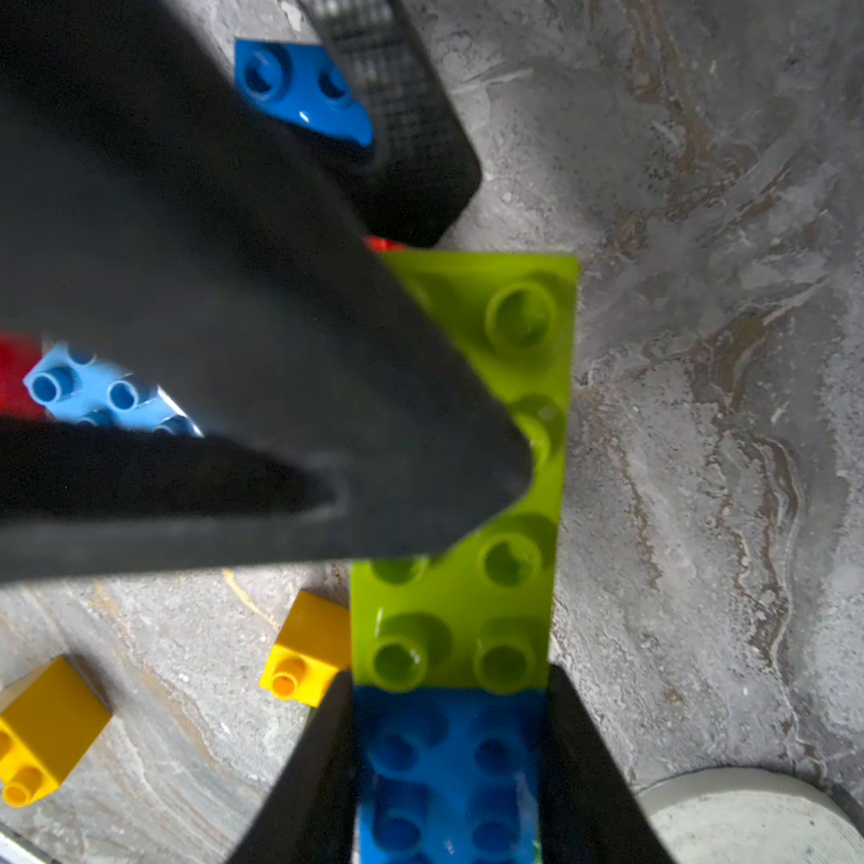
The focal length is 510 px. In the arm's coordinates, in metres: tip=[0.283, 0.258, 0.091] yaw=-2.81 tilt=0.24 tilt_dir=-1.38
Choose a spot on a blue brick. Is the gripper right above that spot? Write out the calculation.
Blue brick: pixel (446, 785)
Where the gripper would land: (453, 701)
Offset right in the picture ≈ -0.001 m
Offset up in the picture ≈ -0.005 m
Picture right, in the arm's axes = (cos(yaw), sin(yaw)) = (cos(-2.81), sin(-2.81)) = (-0.946, -0.326)
Picture up, in the arm's axes = (-sin(yaw), cos(yaw)) = (0.326, -0.946)
Move = offset right × picture right + offset up × picture up = -0.001 × (-0.946, -0.326) + (-0.005) × (0.326, -0.946) = (-0.001, 0.005) m
Target = tip + move = (0.283, 0.258) + (-0.001, 0.005) = (0.282, 0.263) m
Length of the move = √((-0.001)² + 0.005²) = 0.005 m
Lined up (within 0.02 m)? 0.005 < 0.02, so yes
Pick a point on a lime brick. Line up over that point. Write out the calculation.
Lime brick: pixel (520, 318)
Where the gripper would land: (453, 701)
Offset right in the picture ≈ 0.009 m
Offset up in the picture ≈ 0.067 m
Picture right, in the arm's axes = (cos(yaw), sin(yaw)) = (cos(-2.81), sin(-2.81)) = (-0.946, -0.326)
Picture up, in the arm's axes = (-sin(yaw), cos(yaw)) = (0.326, -0.946)
Move = offset right × picture right + offset up × picture up = 0.009 × (-0.946, -0.326) + 0.067 × (0.326, -0.946) = (0.013, -0.066) m
Target = tip + move = (0.283, 0.258) + (0.013, -0.066) = (0.296, 0.192) m
Length of the move = √(0.013² + (-0.066)²) = 0.067 m
Already lined up (within 0.02 m)? 0.067 ≥ 0.02, so no
